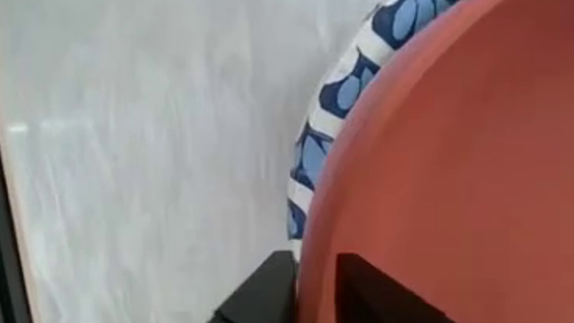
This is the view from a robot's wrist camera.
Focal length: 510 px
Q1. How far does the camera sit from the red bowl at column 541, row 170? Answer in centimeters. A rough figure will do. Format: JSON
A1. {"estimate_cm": 13}

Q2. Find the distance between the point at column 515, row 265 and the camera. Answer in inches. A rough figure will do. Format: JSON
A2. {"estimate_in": 5}

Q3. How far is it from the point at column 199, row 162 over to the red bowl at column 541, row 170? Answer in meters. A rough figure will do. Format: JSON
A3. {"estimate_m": 0.12}

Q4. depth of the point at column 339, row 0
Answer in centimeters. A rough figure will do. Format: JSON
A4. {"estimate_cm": 19}

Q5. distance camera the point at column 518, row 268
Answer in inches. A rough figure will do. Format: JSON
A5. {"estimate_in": 5}

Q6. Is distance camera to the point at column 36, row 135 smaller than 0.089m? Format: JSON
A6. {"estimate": false}

